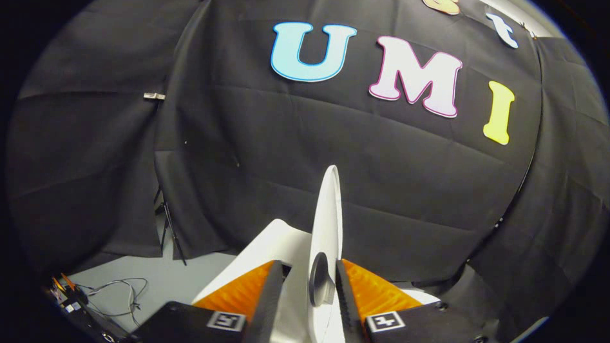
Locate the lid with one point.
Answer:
[328, 220]

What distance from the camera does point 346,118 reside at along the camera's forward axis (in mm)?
774

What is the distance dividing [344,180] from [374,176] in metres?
0.126

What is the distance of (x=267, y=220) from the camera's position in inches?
39.39

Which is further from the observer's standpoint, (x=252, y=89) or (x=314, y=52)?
(x=252, y=89)

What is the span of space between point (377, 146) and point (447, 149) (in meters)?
0.315

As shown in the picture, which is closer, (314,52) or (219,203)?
(314,52)

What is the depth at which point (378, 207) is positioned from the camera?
86.1 centimetres

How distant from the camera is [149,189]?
764 millimetres

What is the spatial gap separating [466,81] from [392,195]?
2.232 feet

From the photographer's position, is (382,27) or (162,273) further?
(162,273)

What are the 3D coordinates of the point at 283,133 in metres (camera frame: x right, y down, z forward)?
(-0.088, -0.181, 0.840)

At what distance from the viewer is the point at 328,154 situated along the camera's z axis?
0.834m

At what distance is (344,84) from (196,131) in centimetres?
69.6

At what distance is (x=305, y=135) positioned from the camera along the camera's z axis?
2.714 feet

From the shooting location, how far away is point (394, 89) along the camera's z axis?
69.5 cm

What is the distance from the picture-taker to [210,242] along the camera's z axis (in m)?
1.094

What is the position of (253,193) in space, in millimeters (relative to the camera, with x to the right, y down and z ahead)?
(-244, 117, 957)
